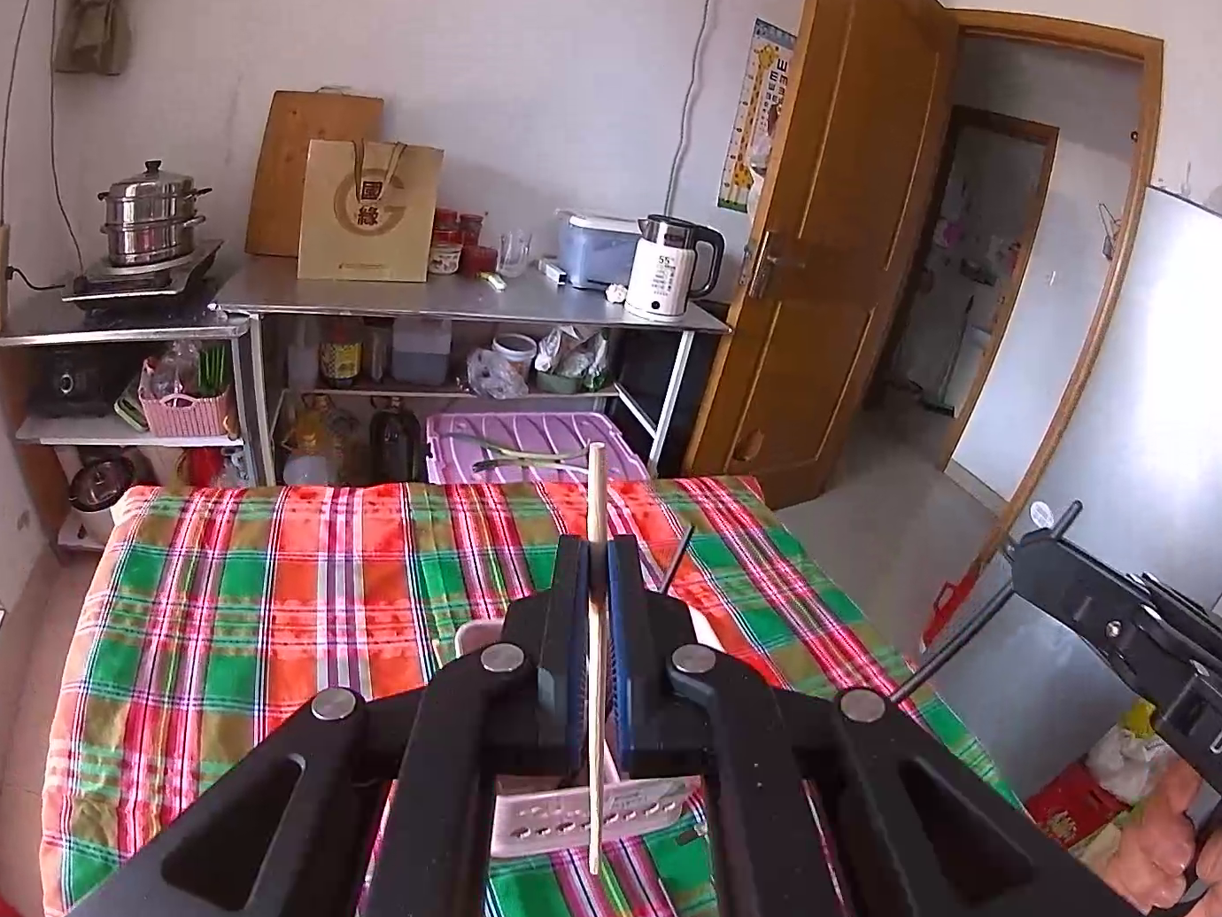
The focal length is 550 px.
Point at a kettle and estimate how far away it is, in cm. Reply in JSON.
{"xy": [663, 262], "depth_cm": 121.3}
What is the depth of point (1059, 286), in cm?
190.2
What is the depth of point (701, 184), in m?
1.63
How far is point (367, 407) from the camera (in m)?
1.48
